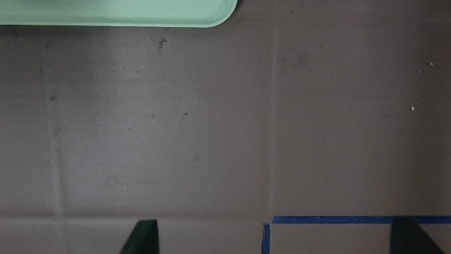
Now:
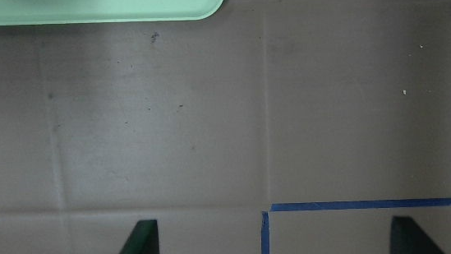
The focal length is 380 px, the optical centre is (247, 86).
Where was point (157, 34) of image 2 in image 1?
[165, 40]
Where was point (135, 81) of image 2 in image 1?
[141, 87]
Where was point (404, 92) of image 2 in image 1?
[412, 108]
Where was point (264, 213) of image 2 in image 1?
[266, 225]
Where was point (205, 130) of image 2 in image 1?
[210, 139]
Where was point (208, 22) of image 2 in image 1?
[217, 30]
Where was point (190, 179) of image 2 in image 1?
[192, 188]
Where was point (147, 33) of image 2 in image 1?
[155, 38]
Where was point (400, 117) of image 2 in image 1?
[407, 134]
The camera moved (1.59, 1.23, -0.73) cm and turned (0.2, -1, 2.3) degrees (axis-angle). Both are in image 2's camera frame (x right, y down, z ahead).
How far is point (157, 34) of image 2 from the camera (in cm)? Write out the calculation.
In image 1: (165, 40)
Lens distortion: small
Corrected for the turn = (165, 40) rotated by (-0.2, 1, -2.3) degrees = (170, 45)
Parallax in x = 170 - 157 = 13 px
Pixels from centre = 170 - 247 = -77 px
Depth = (focal length · move right - pixels from centre · move ahead) / parallax = (380 · 1.59 - (-77) · (-0.73)) / 13 = (604.2 - 56.21) / 13 = 547.99 / 13 = 42.2 cm
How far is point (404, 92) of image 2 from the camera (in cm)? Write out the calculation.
In image 1: (412, 108)
Lens distortion: small
Corrected for the turn = (412, 108) rotated by (-0.2, 1, -2.3) degrees = (421, 103)
Parallax in x = 421 - 404 = 17 px
Pixels from centre = 421 - 247 = 174 px
Depth = (focal length · move right - pixels from centre · move ahead) / parallax = (380 · 1.59 - 174 · (-0.73)) / 17 = (604.2 - (-127.02)) / 17 = 731.22 / 17 = 43.0 cm
